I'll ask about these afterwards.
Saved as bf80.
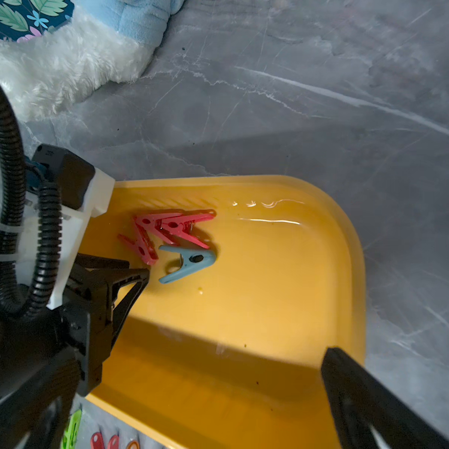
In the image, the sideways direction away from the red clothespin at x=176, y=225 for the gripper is right.
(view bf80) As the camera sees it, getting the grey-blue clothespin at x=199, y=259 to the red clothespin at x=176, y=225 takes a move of 2.0 cm to the left, 2.8 cm up and 0.9 cm forward.
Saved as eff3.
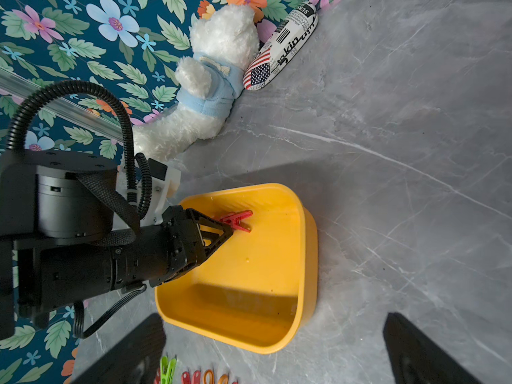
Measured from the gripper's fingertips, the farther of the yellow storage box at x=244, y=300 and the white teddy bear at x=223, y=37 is the white teddy bear.
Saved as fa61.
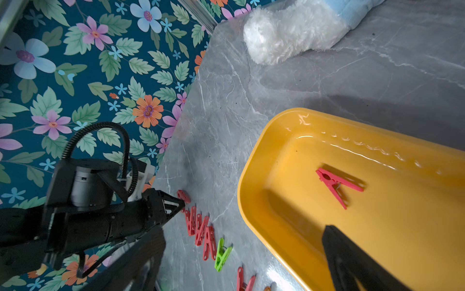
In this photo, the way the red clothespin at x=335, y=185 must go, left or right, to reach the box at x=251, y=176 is left.
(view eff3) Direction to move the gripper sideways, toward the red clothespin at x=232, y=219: left.
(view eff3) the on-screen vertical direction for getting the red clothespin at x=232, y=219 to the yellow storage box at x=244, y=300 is down
